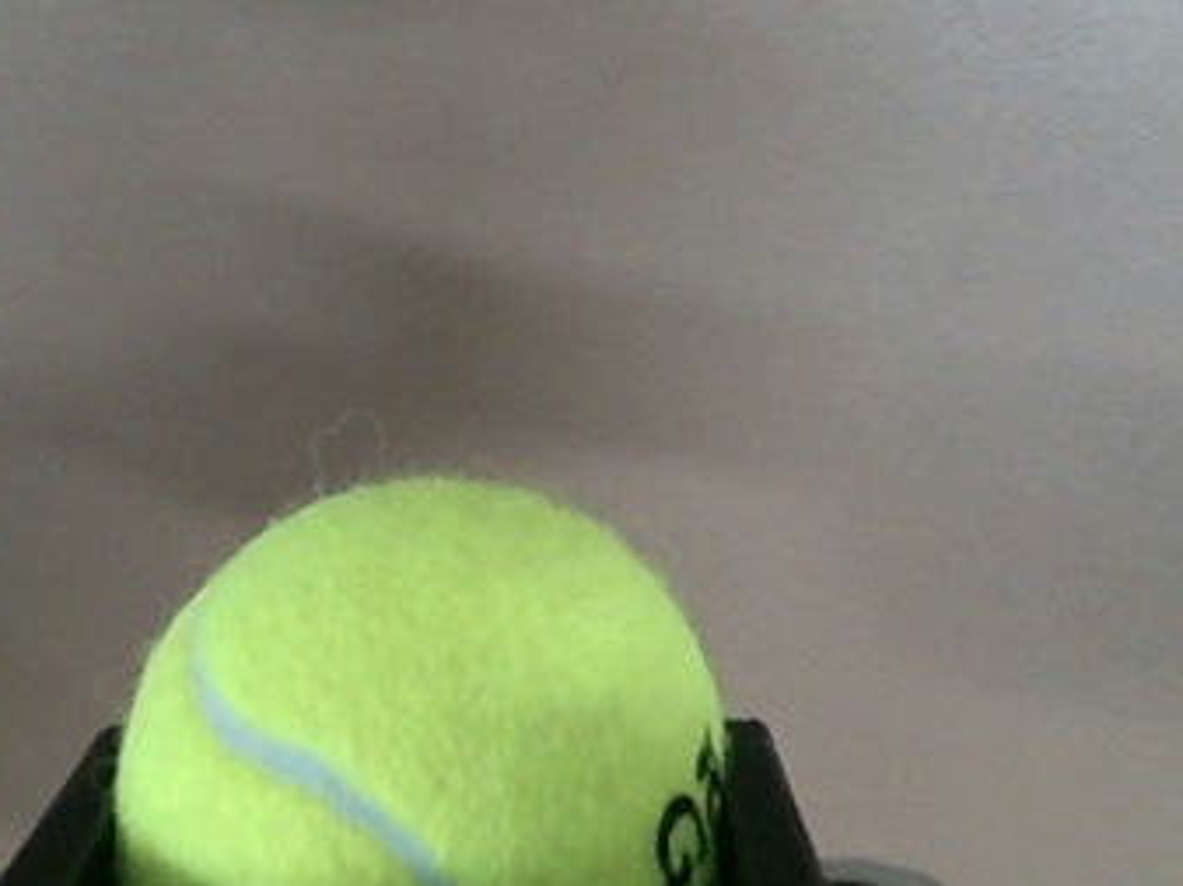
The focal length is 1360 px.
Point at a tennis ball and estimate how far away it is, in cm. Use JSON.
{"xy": [418, 796], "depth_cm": 11.4}
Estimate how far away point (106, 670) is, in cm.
31.0
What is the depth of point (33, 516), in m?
0.30
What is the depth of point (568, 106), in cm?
25.6
